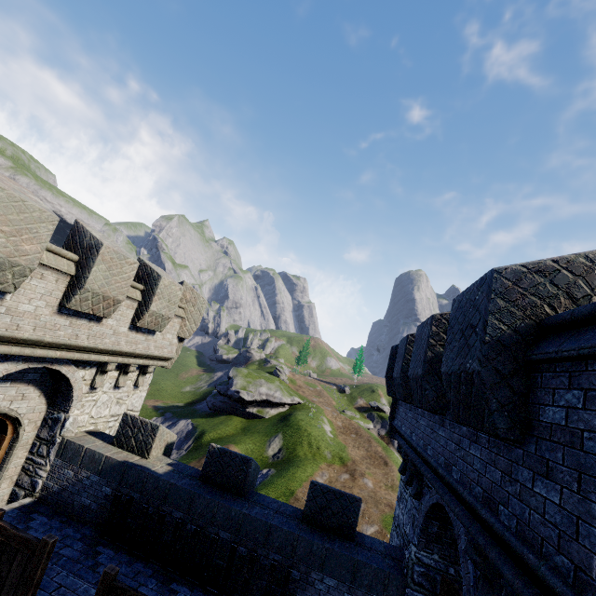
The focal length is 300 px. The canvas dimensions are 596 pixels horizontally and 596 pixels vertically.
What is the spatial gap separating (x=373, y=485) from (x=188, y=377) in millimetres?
52748

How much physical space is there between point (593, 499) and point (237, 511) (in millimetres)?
7461

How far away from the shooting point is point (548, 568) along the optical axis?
2236 millimetres

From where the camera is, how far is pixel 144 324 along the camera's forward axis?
32.4 feet

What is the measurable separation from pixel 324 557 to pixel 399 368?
4.75 metres

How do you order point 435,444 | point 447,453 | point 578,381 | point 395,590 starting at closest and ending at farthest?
point 578,381
point 447,453
point 435,444
point 395,590

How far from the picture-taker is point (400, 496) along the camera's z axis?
29.8ft

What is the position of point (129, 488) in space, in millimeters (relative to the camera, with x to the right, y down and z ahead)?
(-4464, 5058, 7914)

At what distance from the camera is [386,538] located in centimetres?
2650

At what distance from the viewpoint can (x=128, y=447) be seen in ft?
29.0

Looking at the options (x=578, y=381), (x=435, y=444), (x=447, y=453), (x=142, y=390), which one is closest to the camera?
(x=578, y=381)

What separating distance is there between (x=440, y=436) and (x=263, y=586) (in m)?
5.55

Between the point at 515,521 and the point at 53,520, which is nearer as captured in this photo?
the point at 515,521

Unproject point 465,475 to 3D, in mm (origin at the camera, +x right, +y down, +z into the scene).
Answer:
(2261, 2400, 4031)

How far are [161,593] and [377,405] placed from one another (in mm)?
60206

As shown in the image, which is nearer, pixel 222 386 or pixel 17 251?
pixel 17 251

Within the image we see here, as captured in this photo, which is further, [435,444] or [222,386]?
[222,386]

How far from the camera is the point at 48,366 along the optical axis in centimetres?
782

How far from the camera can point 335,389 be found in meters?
70.7

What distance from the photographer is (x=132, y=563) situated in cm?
704

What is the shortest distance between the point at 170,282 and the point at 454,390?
9.33m

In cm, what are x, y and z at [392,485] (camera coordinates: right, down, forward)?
(1122, 2228, 3538)

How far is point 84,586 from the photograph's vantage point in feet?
16.2
